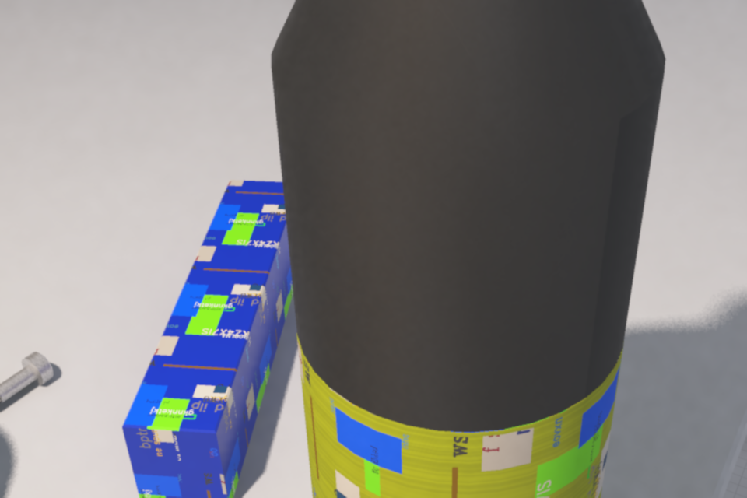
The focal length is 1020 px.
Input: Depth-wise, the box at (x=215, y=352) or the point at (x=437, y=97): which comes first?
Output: the point at (x=437, y=97)
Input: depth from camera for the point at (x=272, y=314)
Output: 19 inches
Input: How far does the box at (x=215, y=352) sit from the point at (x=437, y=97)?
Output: 10 inches
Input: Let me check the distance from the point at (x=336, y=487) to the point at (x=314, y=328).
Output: 2 inches
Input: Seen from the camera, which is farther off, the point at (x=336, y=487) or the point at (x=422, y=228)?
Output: the point at (x=336, y=487)
